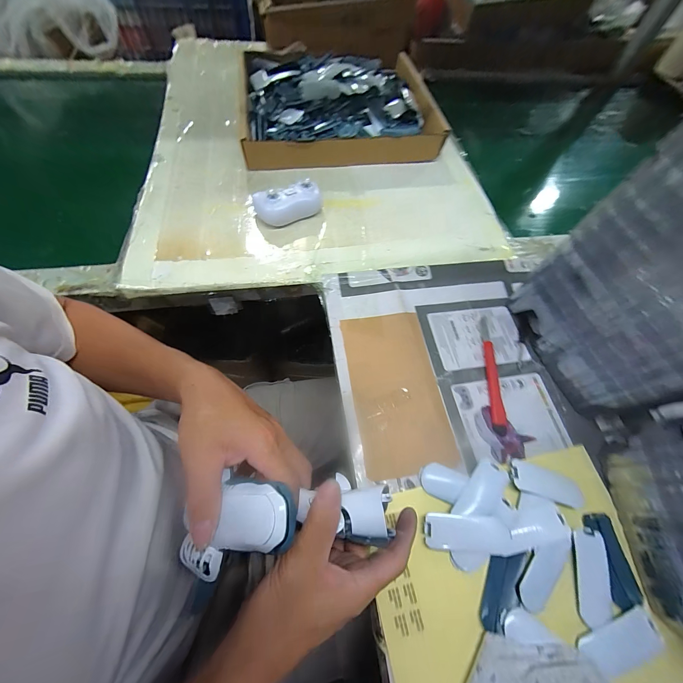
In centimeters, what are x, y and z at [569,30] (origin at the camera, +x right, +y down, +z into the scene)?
(62.0, -84.7, 80.0)

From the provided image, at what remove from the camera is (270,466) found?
0.26m

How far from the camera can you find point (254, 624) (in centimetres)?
20.4

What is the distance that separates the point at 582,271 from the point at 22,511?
50.4cm

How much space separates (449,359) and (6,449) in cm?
41.0

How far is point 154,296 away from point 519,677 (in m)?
0.58

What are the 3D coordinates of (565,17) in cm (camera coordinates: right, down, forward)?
(59.3, -85.8, 77.9)

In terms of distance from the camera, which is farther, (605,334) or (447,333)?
(447,333)

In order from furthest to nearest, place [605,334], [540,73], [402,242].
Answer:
[540,73] → [402,242] → [605,334]

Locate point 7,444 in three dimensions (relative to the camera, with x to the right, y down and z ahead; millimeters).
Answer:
(-188, 58, 166)

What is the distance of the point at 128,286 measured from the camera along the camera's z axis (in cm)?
41.4

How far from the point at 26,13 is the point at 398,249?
4.011 ft

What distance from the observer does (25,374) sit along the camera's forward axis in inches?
7.89

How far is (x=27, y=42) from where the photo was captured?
0.84m

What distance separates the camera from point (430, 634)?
26.8 centimetres

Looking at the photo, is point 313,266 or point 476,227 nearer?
point 313,266

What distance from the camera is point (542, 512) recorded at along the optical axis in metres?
0.31

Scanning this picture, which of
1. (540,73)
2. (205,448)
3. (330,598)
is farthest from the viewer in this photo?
(540,73)

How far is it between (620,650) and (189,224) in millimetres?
740

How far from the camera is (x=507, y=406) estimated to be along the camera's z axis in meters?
0.38

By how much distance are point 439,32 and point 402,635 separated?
1228 millimetres

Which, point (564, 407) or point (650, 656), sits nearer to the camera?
point (650, 656)

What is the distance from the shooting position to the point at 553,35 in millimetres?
802
